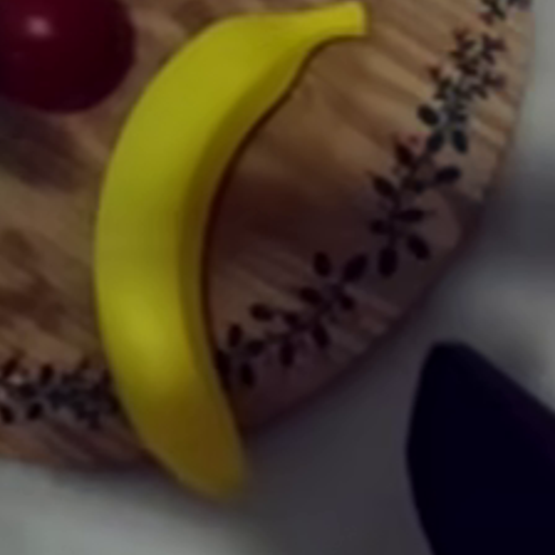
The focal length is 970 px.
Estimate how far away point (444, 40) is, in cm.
27.6
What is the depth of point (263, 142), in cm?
29.6
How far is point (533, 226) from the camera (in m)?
0.271
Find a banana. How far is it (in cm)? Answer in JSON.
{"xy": [187, 244], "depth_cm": 26.8}
